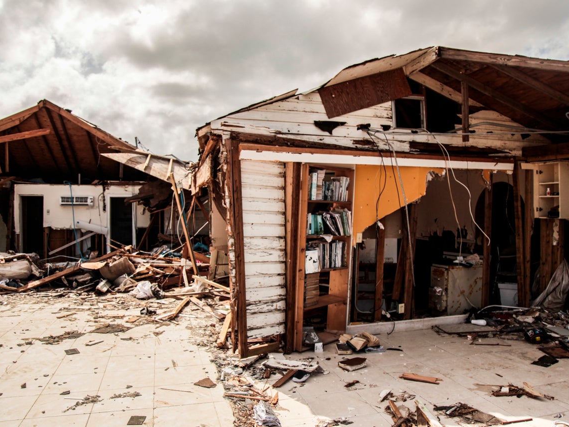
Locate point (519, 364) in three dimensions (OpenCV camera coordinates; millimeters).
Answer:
(3206, 2059, 5301)

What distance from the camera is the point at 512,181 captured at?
7.48 meters

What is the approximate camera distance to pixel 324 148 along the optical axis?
235 inches

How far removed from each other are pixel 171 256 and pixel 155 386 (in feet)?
23.8

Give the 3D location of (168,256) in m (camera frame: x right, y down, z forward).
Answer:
(-3.41, 1.27, 11.56)

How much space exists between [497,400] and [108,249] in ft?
39.4

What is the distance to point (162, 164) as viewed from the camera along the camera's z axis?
11.4 metres

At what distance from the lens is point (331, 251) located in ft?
20.2

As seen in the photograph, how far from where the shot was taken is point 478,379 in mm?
4834

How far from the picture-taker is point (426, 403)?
13.8 ft

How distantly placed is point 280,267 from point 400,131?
3080 mm

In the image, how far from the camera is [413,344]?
20.1 ft

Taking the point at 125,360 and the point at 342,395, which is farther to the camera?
the point at 125,360

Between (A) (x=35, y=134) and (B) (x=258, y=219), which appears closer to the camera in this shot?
(B) (x=258, y=219)

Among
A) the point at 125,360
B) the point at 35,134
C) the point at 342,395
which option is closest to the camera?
the point at 342,395

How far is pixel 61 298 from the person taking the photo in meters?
8.78

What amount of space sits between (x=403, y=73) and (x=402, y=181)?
1.79 meters

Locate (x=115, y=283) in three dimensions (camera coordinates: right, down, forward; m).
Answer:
(-4.16, 1.73, 9.67)

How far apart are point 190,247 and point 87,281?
8.74 feet

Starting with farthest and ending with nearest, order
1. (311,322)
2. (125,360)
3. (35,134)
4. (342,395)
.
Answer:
(35,134) → (311,322) → (125,360) → (342,395)

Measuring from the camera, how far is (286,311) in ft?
18.8

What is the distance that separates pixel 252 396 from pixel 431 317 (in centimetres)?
419

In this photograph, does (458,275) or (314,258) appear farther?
(458,275)
